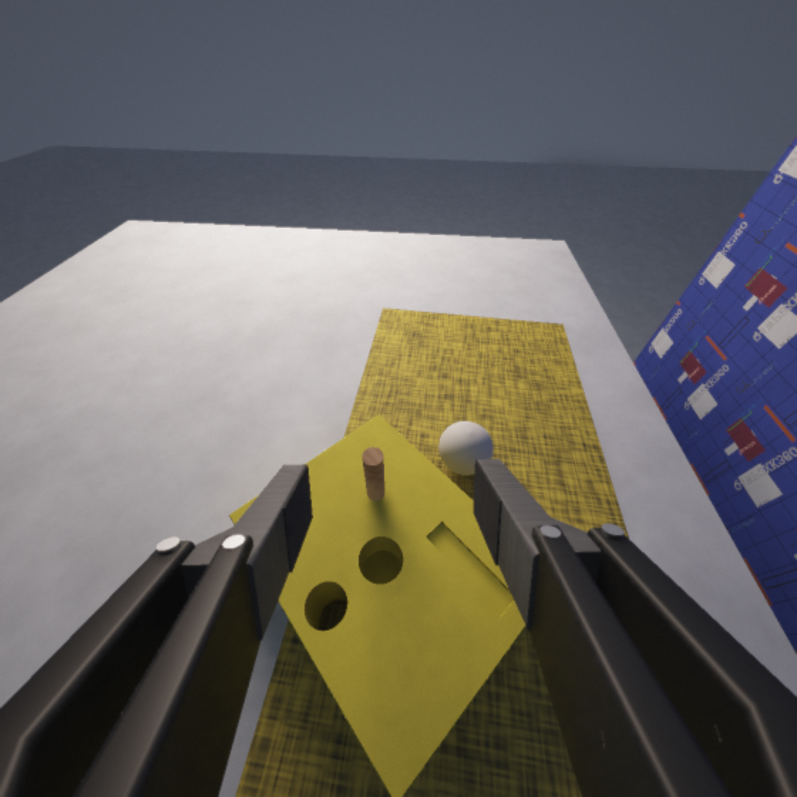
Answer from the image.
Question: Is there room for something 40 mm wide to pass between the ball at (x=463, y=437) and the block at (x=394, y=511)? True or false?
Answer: False.

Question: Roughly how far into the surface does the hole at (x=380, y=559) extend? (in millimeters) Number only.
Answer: 26

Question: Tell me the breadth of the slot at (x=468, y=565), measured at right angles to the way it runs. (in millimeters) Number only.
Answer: 14

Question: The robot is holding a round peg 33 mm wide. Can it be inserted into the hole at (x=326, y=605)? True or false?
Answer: False.

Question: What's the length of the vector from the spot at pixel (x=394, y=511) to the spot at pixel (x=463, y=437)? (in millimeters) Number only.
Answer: 78

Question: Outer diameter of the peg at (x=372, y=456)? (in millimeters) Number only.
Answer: 12

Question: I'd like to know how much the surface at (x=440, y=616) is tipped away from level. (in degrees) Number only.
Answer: 0

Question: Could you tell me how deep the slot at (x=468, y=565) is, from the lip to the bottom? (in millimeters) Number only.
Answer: 3

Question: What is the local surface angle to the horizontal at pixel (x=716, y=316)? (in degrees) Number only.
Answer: 90

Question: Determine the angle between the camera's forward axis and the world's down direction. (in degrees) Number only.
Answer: 42

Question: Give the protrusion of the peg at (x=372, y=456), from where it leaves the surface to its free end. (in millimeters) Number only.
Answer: 44

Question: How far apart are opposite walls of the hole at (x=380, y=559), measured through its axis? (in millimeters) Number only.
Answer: 25

